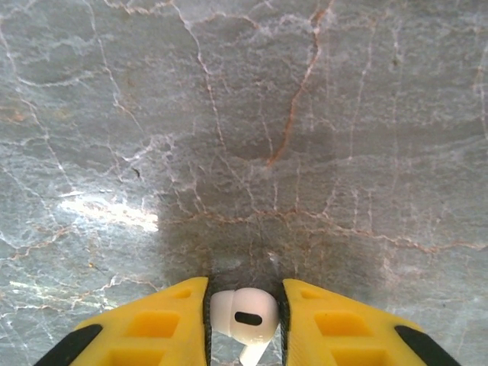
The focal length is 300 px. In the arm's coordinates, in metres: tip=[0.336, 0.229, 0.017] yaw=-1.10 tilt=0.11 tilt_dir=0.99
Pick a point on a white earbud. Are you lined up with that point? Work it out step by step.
White earbud: pixel (244, 309)
Going straight down, the gripper lands at: (248, 292)
Gap right in the picture ≈ -0.001 m
Gap up in the picture ≈ 0.000 m
Picture right, in the arm's axes = (cos(yaw), sin(yaw)) = (cos(-1.10), sin(-1.10)) = (0.454, -0.891)
Picture up, in the arm's axes = (-sin(yaw), cos(yaw)) = (0.891, 0.454)
Move = gap right × picture right + gap up × picture up = -0.001 × (0.454, -0.891) + 0.000 × (0.891, 0.454) = (0.000, 0.001) m
New position = tip + move = (0.336, 0.229) + (0.000, 0.001) = (0.336, 0.230) m
Length of the move = √(0.000² + 0.001²) = 0.001 m
Lined up (within 0.02 m)? 0.001 < 0.02, so yes
